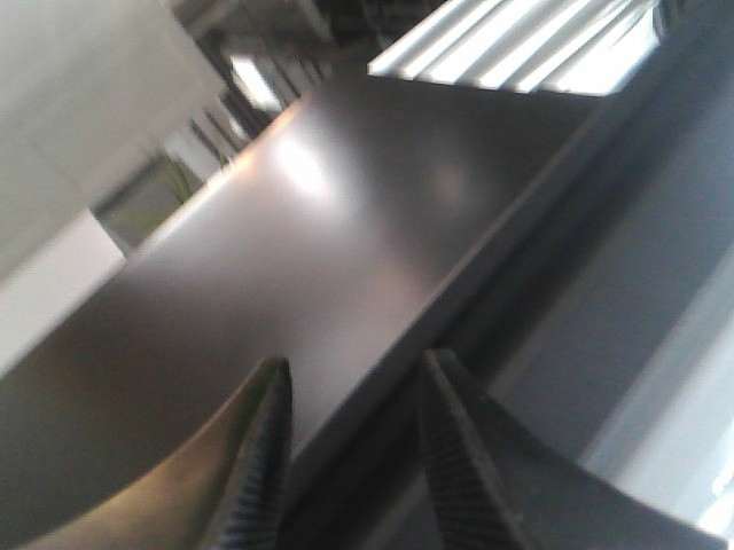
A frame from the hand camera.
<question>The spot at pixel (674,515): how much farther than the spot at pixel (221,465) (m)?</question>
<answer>About 0.269 m.</answer>
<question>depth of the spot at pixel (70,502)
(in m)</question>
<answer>About 0.287 m.</answer>
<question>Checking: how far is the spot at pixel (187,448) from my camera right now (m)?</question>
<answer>About 0.082 m.</answer>
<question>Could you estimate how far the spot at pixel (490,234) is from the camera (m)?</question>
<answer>About 0.240 m.</answer>
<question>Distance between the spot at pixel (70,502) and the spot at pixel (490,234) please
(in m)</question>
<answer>About 0.246 m.</answer>
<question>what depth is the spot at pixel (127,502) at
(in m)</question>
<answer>About 0.067 m.</answer>
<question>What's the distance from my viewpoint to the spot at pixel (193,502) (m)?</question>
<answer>About 0.066 m.</answer>
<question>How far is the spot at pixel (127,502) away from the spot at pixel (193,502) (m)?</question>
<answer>About 0.008 m.</answer>
